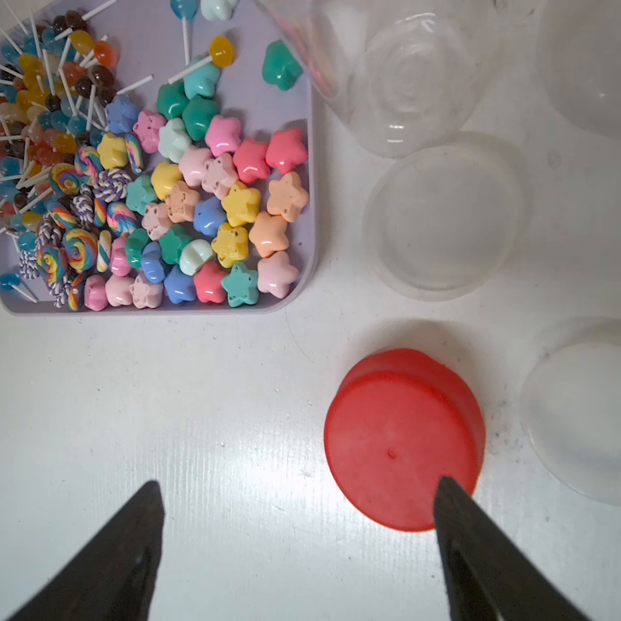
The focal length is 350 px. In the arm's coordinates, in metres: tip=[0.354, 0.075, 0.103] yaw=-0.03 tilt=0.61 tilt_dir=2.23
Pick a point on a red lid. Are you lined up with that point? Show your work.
Red lid: pixel (403, 432)
Going straight down, the gripper lands at: (351, 426)
Error right in the image ~ 0.023 m
Error up in the image ~ 0.001 m
Image right, in the arm's axes = (cos(yaw), sin(yaw)) = (cos(-0.03), sin(-0.03)) = (1.000, -0.030)
Image up, in the arm's axes = (-sin(yaw), cos(yaw)) = (0.030, 1.000)
Move = error right * image right + error up * image up = 0.023 * (1.000, -0.030) + 0.001 * (0.030, 1.000) = (0.023, 0.000) m
Goal = tip + move = (0.354, 0.075) + (0.023, 0.000) = (0.377, 0.075) m
Distance to move = sqrt(0.023**2 + 0.000**2) = 0.023 m
Lined up (within 0.02 m)? 0.023 >= 0.02, so no
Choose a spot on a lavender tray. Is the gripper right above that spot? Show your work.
Lavender tray: pixel (142, 27)
Going straight down, the gripper lands at: (351, 426)
Error right in the image ~ -0.155 m
Error up in the image ~ 0.226 m
Image right, in the arm's axes = (cos(yaw), sin(yaw)) = (cos(-0.03), sin(-0.03)) = (1.000, -0.030)
Image up, in the arm's axes = (-sin(yaw), cos(yaw)) = (0.030, 1.000)
Move = error right * image right + error up * image up = -0.155 * (1.000, -0.030) + 0.226 * (0.030, 1.000) = (-0.148, 0.231) m
Goal = tip + move = (0.354, 0.075) + (-0.148, 0.231) = (0.206, 0.306) m
Distance to move = sqrt((-0.148)**2 + 0.231**2) = 0.274 m
Lined up (within 0.02 m)? 0.274 >= 0.02, so no
